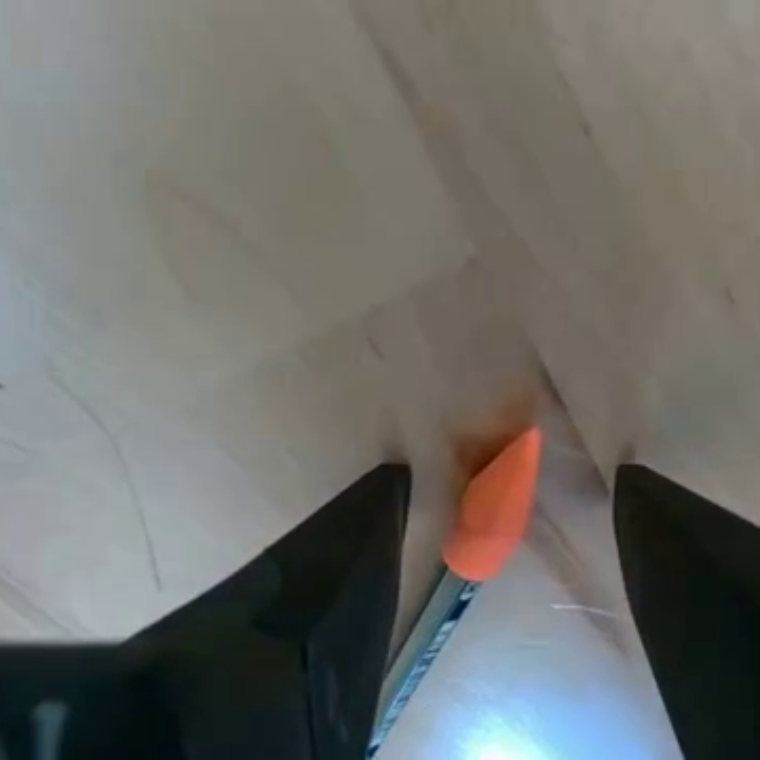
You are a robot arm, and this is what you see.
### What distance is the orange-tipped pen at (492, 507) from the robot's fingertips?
4 millimetres

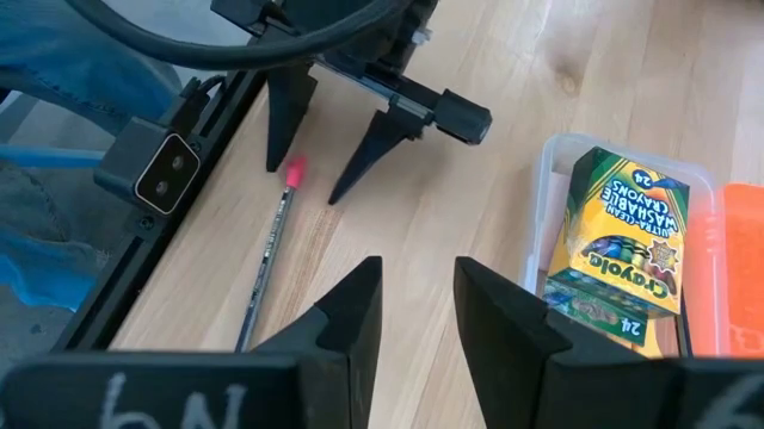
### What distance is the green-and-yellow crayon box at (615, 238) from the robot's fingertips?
195 millimetres

